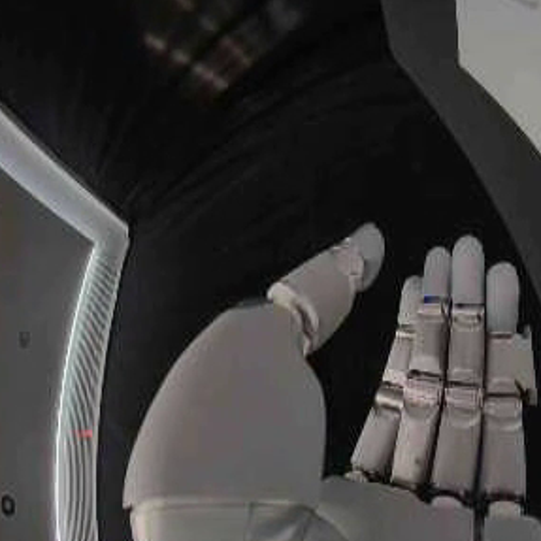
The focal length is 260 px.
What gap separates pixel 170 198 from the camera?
1620 millimetres

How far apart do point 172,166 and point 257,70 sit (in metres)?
0.68

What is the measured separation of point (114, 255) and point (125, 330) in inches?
17.58

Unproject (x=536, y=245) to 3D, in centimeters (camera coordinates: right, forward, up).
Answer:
(30.2, 18.9, 4.2)

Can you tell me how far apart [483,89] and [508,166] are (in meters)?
0.08

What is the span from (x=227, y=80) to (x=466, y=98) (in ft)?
4.08

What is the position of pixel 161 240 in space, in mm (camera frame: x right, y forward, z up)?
(-645, 1476, 156)

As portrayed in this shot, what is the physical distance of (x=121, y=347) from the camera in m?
1.30

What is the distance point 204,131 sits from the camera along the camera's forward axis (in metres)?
1.45

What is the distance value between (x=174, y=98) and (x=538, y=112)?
143.5 centimetres

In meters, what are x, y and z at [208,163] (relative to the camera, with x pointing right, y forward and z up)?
(-0.396, 1.562, 0.532)

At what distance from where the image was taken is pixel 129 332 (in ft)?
4.28

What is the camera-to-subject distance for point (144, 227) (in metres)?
1.67

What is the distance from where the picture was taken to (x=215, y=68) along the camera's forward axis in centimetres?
116.7

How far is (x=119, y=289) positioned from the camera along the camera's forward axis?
1518 mm

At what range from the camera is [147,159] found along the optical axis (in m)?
1.44

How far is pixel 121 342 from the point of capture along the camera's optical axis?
4.316ft
